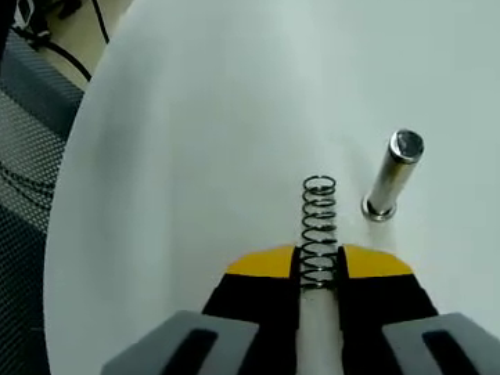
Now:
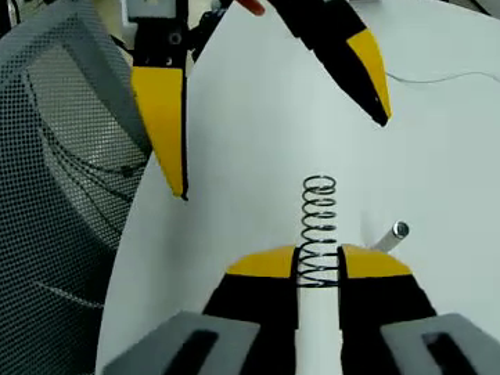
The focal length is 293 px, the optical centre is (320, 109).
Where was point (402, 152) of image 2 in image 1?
[384, 46]
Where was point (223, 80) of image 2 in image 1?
[147, 29]
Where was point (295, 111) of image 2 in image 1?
[231, 32]
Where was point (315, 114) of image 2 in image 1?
[256, 29]
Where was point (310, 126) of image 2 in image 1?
[252, 43]
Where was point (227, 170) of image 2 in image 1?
[148, 126]
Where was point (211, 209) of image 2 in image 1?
[130, 183]
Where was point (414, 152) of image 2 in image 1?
[401, 43]
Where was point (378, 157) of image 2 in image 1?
[352, 57]
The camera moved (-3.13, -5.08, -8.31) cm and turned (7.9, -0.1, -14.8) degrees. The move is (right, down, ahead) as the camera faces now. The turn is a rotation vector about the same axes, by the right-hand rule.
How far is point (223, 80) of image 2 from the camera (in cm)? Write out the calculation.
Same point in image 1: (147, 29)
Lens distortion: too large to triangulate
Estimated depth ≈ 33.8 cm
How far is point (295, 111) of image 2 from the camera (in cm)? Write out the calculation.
Same point in image 1: (231, 32)
Lens distortion: too large to triangulate
Estimated depth ≈ 32.0 cm
